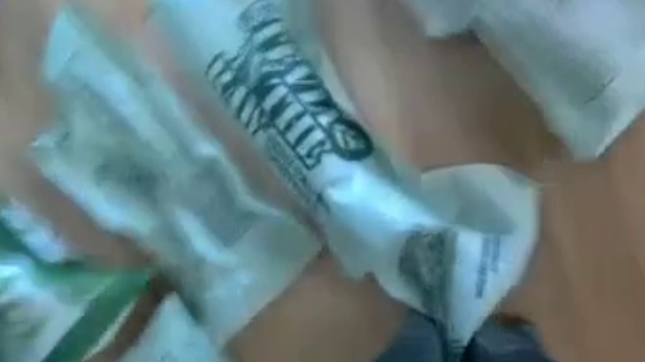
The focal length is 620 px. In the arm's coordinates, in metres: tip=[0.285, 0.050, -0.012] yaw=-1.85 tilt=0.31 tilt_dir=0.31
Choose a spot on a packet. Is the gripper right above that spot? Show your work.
Packet: pixel (435, 230)
Spot straight below the gripper: (463, 336)
Gap right in the image ≈ -0.005 m
Gap up in the image ≈ 0.020 m
Image right, in the arm's axes = (cos(yaw), sin(yaw)) = (cos(-1.85), sin(-1.85)) = (-0.276, -0.961)
Image up, in the arm's axes = (-sin(yaw), cos(yaw)) = (0.961, -0.276)
Move = gap right × image right + gap up × image up = -0.005 × (-0.276, -0.961) + 0.020 × (0.961, -0.276) = (0.021, -0.001) m
Target = tip + move = (0.285, 0.050) + (0.021, -0.001) = (0.306, 0.049) m
Distance to move = √(0.021² + (-0.001)²) = 0.021 m
Lined up (within 0.02 m)? 0.021 ≥ 0.02, so no
